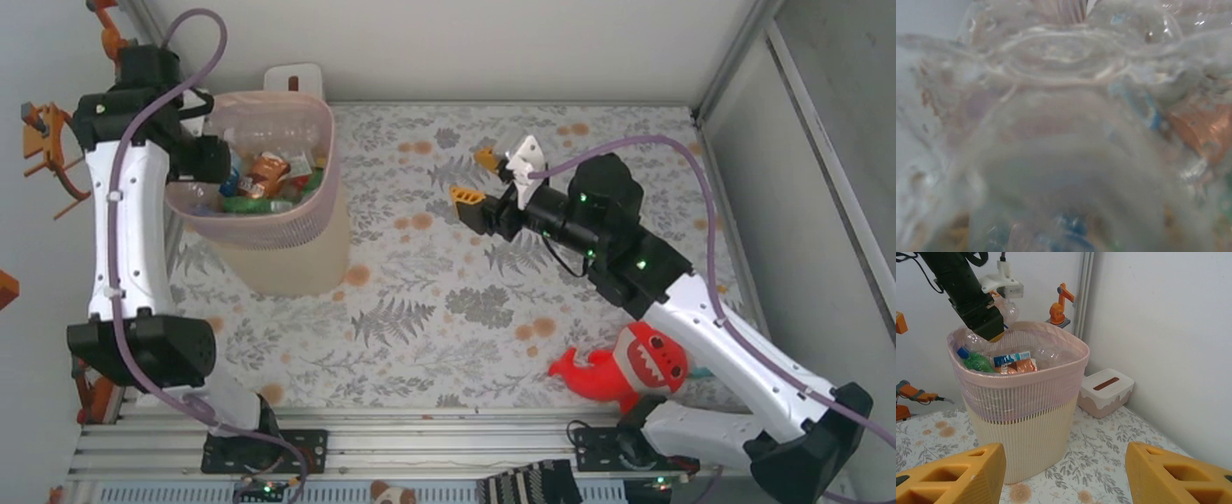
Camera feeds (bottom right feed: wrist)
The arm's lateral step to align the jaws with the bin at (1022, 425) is 0.076 meters left.
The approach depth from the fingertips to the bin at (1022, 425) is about 0.225 meters.
